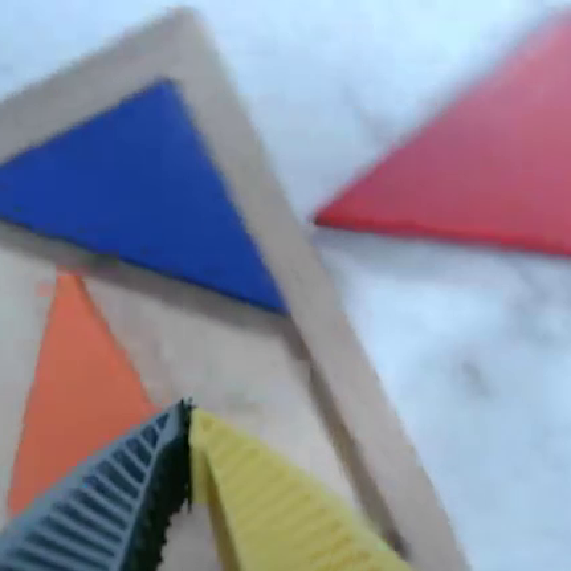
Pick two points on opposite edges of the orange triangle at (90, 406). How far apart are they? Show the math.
Actual size ≈ 2.4 cm
Edges: (31, 392), (146, 421)
Size in pixels = √((146 − 31)² + (421 − 392)²) = 119 px
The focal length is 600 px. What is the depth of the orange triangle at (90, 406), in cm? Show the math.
Distance from the camera = focal length × actual size / size in pixels = 600 × 2.4 / 119 = 12.1 cm
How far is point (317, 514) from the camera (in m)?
0.09
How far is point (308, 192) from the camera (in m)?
0.12
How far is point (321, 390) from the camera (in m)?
0.12
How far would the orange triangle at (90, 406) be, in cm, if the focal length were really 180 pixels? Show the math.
Distance from the camera = focal length × actual size / size in pixels = 180 × 2.4 / 119 = 3.6 cm
